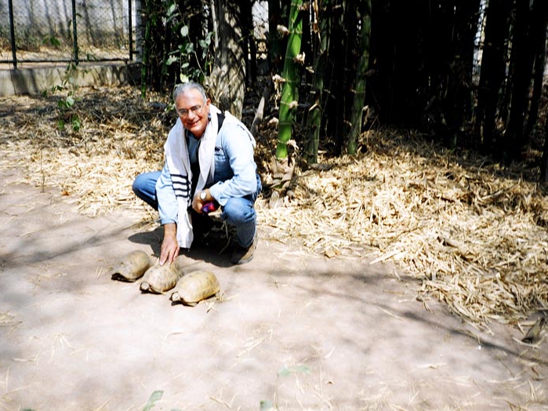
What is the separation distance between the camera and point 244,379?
8.28 ft

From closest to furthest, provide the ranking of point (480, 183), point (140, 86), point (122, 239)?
point (122, 239) → point (480, 183) → point (140, 86)

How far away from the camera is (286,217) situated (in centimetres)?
426

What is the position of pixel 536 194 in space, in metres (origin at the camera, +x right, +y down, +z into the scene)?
(2.11, -0.09, 4.41)

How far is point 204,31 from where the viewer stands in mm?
6311

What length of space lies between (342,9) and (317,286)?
2524 millimetres

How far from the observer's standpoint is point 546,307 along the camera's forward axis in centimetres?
325

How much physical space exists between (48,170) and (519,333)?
402cm

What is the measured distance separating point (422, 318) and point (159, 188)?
1.77 m

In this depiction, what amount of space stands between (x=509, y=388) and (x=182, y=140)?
2256 millimetres

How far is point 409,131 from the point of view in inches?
221

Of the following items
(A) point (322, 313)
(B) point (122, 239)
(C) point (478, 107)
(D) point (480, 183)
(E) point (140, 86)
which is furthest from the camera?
(E) point (140, 86)

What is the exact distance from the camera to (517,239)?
12.6 ft

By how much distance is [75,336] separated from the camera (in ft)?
8.95

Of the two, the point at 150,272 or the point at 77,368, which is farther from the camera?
the point at 150,272

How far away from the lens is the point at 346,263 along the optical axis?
366cm

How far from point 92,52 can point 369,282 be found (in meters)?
9.31

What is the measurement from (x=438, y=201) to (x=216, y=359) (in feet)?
7.89

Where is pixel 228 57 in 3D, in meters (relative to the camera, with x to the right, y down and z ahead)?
(-0.42, -1.38, 5.15)

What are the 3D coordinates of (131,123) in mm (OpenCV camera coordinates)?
(-1599, -918, 6191)

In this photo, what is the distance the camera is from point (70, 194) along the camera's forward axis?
452 cm

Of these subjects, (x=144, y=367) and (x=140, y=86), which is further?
(x=140, y=86)

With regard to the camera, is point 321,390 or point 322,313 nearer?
point 321,390
